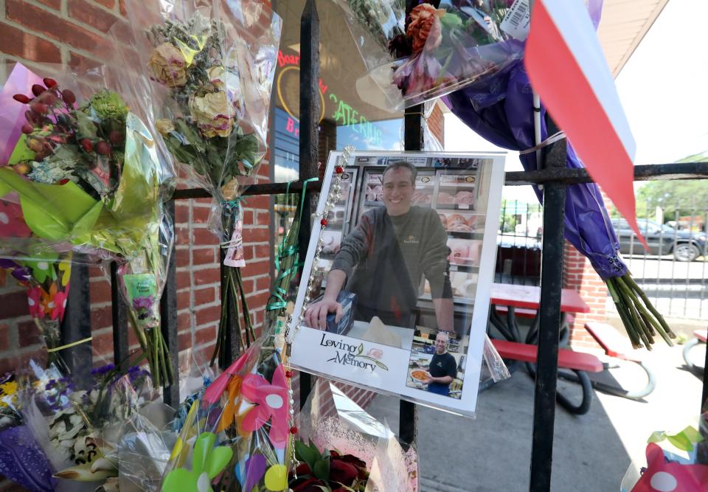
The width across the iron fence post @ 410,145 works out to 1 inch.
Measured across, the framed photograph comes to 8 inches.
Seen from the camera, the framed photograph lies at a depth of 20 inches.
From where the picture was taken, the green ribbon is about 23 inches away.
